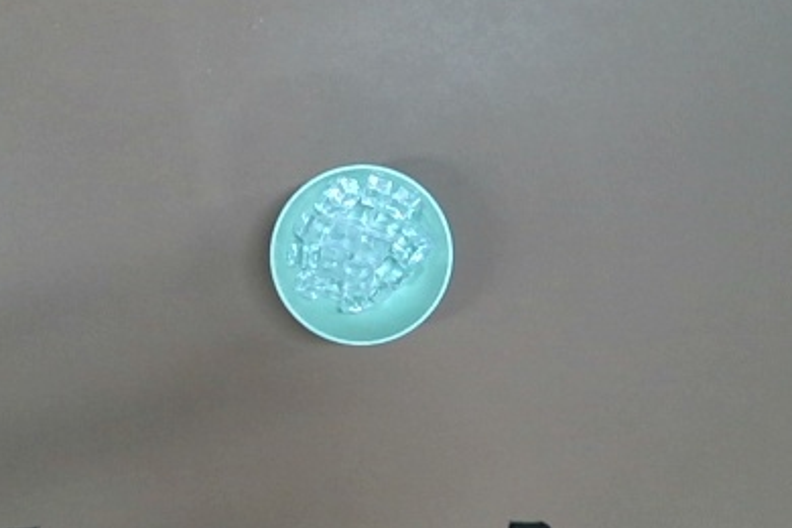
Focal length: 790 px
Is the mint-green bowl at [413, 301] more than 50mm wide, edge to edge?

Yes

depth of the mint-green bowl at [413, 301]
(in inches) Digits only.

23.7

